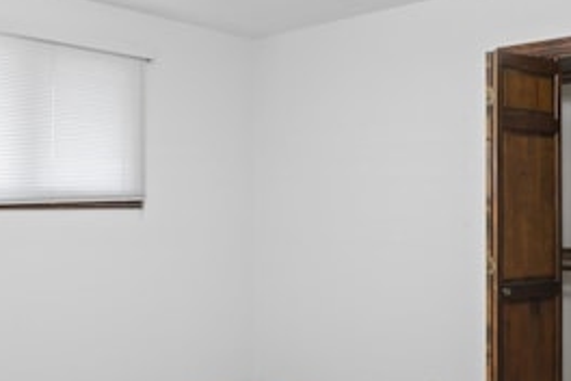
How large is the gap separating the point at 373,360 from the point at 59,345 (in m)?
1.86

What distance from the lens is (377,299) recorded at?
451 centimetres

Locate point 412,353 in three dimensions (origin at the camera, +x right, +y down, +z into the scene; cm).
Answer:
(76, 98, 430)

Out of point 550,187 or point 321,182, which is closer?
point 550,187

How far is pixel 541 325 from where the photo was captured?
368cm

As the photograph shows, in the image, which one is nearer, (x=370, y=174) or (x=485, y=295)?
(x=485, y=295)

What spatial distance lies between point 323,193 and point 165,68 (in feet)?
4.28

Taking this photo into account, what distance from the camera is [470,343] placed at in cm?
404

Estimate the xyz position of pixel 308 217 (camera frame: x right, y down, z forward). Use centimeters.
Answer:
(16, 19, 492)

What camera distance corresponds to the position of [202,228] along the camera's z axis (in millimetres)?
4915

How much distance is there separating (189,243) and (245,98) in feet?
3.77

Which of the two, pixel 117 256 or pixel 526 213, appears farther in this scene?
pixel 117 256

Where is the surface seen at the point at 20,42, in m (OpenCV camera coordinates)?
(-1.41, -0.79, 3.98)

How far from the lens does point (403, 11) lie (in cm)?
438

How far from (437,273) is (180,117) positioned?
1.94m

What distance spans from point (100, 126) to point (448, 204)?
2.09m

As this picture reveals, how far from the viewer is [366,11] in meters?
4.53

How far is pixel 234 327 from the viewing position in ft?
16.8

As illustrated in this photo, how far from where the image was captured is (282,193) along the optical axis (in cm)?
510

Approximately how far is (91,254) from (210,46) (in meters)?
1.66

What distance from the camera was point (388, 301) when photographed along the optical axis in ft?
14.6
